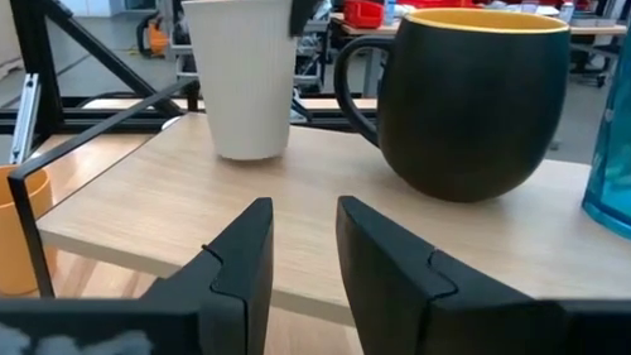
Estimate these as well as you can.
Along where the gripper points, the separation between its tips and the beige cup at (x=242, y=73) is 0.16 m.
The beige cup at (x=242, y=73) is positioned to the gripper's left.
